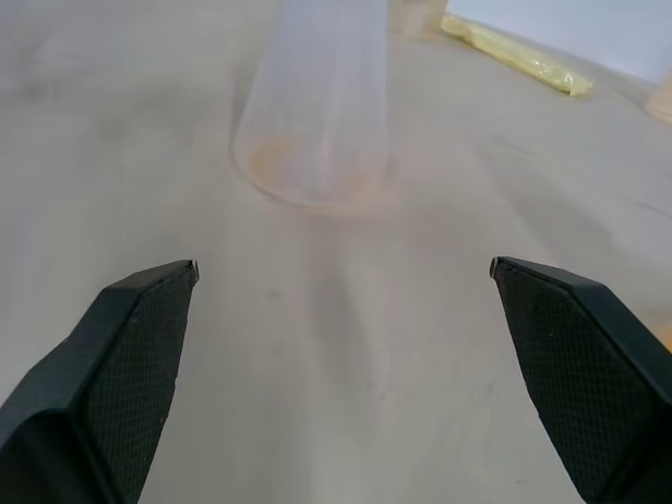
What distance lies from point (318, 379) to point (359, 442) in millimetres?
27

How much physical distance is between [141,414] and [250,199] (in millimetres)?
167

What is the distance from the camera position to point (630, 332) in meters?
0.066

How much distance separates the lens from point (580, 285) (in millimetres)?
76

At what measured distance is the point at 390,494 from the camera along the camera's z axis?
0.440 feet

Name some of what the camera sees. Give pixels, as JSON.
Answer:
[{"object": "bottle", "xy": [322, 98]}]

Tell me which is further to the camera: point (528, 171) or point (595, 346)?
point (528, 171)

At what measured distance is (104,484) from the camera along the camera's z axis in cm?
6.1

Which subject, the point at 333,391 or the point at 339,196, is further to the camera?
the point at 339,196

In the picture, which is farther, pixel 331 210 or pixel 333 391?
pixel 331 210

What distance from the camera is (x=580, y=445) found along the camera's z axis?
2.76 inches

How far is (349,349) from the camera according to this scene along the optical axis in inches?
6.81

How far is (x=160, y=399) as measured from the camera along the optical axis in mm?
76

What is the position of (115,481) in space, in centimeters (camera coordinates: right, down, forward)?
(-3.2, 3.4, 6.2)

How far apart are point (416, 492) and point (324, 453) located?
31mm

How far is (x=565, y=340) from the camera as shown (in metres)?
0.074

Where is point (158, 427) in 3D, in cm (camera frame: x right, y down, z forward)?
(-3.2, 3.1, 7.6)

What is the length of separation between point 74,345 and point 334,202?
18.3 centimetres
